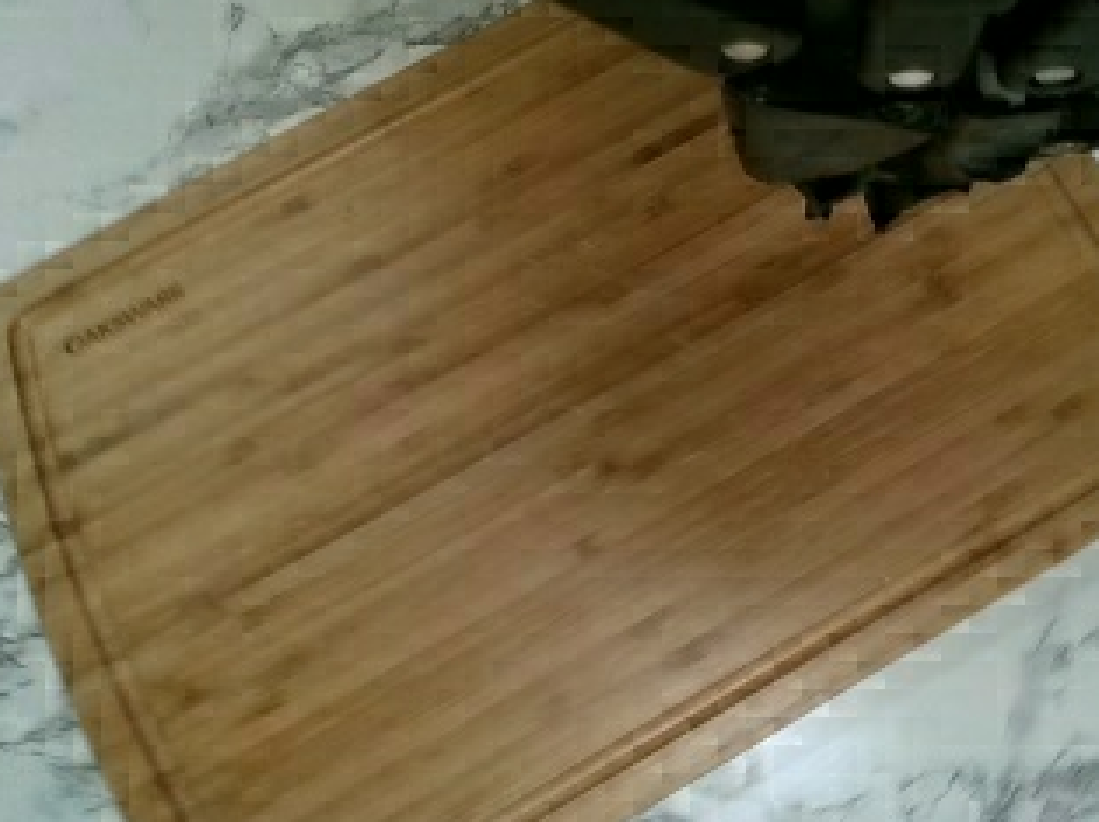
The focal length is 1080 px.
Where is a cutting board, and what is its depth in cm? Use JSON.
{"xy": [519, 452], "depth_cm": 39.9}
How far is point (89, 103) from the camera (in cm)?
46.6
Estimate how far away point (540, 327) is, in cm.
41.1
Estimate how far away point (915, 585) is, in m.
0.384
